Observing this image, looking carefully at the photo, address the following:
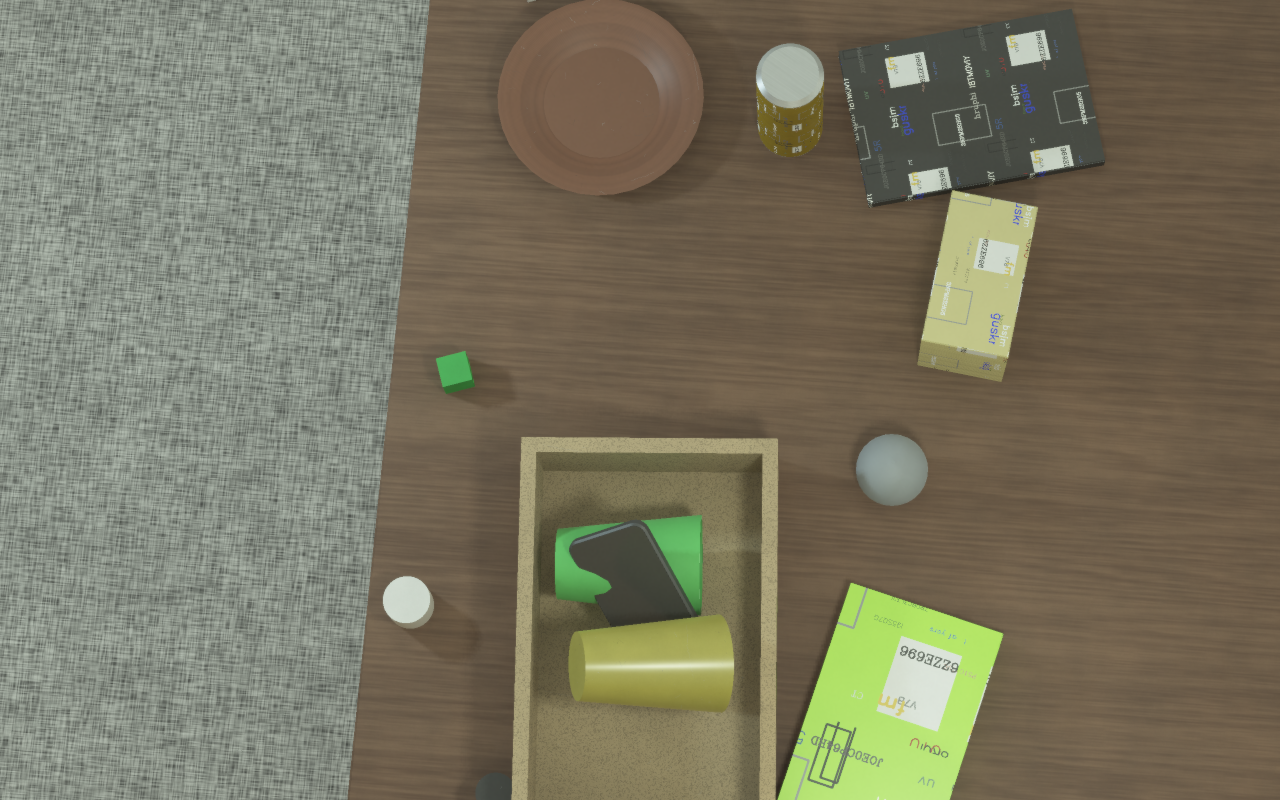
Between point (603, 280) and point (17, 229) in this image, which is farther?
point (17, 229)

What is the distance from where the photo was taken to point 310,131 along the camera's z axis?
135.83 inches

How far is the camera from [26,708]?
3.316m

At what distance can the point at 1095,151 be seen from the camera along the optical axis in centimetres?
250.5

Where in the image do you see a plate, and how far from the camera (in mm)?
[600,97], 2544 mm

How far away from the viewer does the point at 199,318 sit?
3.407m

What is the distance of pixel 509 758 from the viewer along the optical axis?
2.426 m

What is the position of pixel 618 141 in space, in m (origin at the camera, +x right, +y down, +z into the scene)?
(-0.018, -0.212, 2.534)

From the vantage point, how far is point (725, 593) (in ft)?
8.022

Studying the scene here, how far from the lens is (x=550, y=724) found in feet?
7.966

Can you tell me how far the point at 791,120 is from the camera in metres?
2.431

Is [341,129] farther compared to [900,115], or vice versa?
[341,129]

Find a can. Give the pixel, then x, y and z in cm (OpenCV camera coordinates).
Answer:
[790,99], at (11.7, -23.4, 239.9)

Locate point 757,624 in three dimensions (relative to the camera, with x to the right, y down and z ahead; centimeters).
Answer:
(9.3, 17.7, 243.8)

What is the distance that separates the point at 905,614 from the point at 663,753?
0.717 ft

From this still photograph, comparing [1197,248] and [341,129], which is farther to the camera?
[341,129]

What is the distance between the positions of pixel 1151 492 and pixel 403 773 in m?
0.632

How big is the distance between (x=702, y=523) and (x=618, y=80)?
37.8 centimetres

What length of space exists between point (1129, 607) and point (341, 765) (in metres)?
1.130
